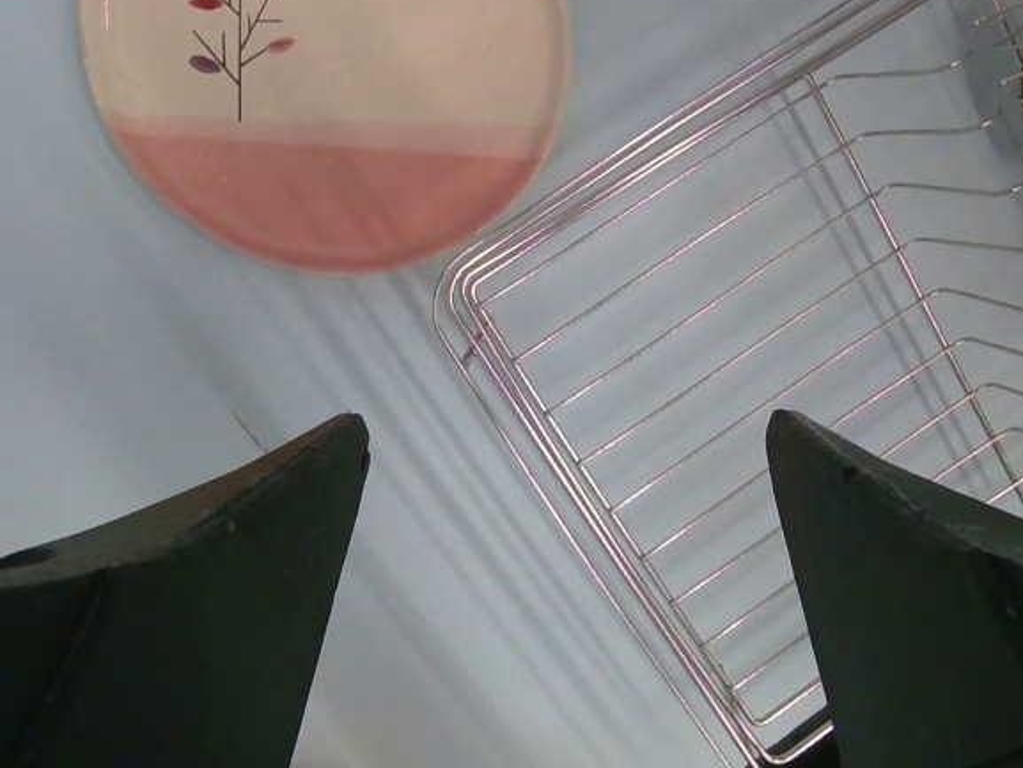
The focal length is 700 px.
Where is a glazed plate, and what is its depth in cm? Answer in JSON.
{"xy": [337, 89], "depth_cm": 31.5}
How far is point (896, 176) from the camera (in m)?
0.37
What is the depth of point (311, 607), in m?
0.12
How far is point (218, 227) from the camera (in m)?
0.31
